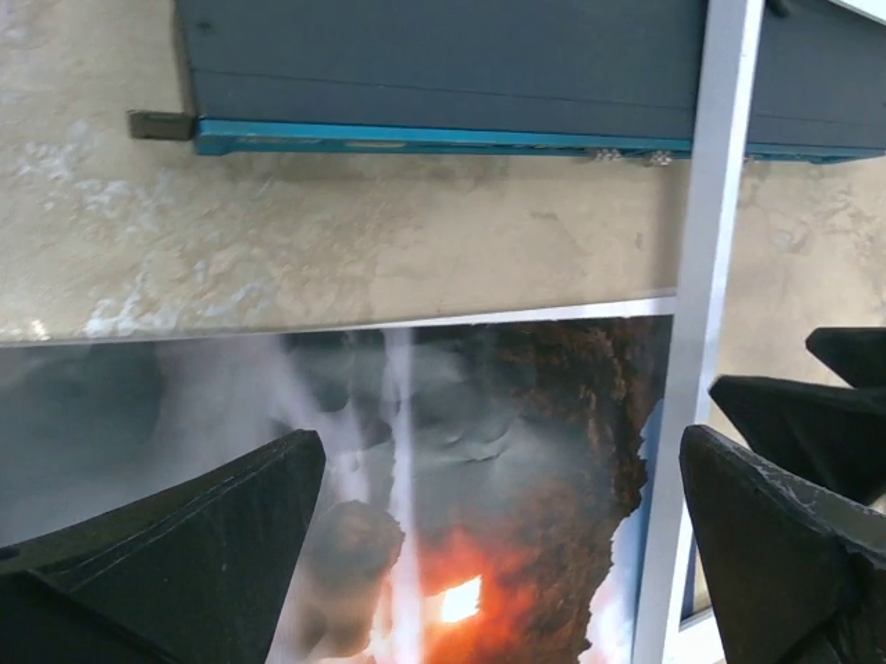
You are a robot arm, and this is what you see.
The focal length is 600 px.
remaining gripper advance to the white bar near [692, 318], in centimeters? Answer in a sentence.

The fingertips would come level with the white bar near [692, 318] after a forward move of 15.6 centimeters.

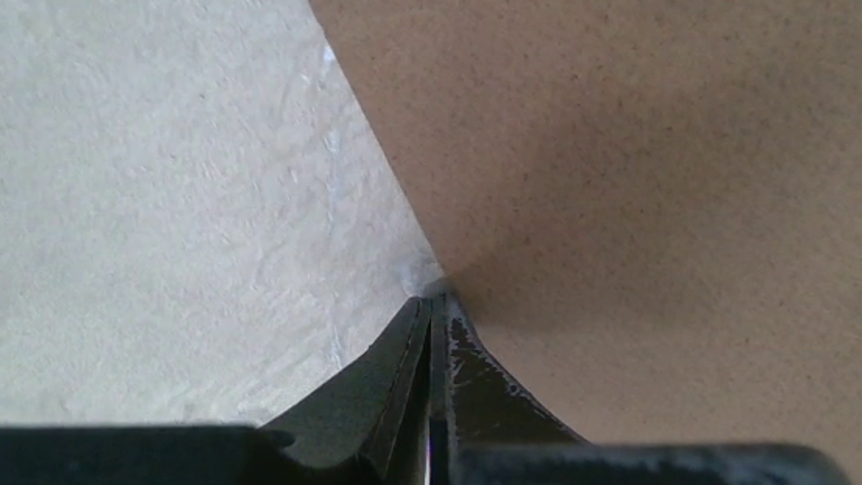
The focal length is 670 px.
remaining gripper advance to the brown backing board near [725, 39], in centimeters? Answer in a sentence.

The fingertips would come level with the brown backing board near [725, 39] after a forward move of 0.9 centimeters.

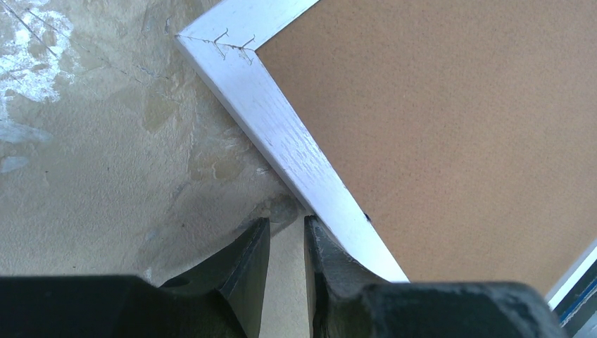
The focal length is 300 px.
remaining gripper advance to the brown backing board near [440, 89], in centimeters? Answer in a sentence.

The fingertips would come level with the brown backing board near [440, 89] after a forward move of 5.5 centimeters.

